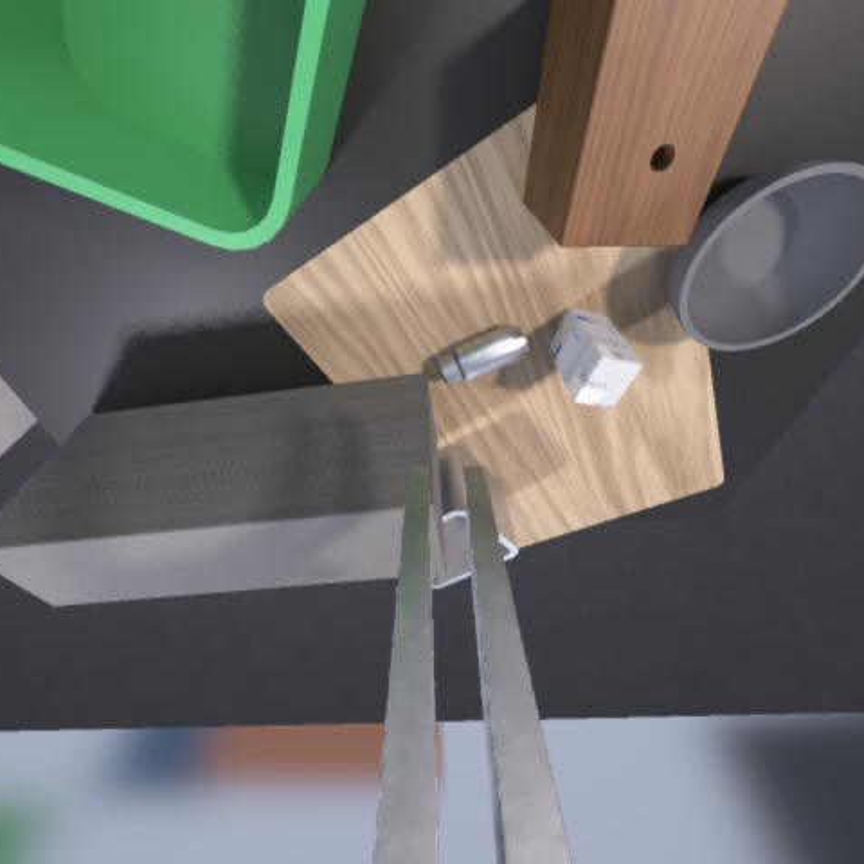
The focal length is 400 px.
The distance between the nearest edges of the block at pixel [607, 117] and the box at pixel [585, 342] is 52mm.
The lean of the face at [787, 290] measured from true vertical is 27°.
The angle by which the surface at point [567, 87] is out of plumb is 0°.
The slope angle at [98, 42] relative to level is 0°.
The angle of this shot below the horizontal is 48°.
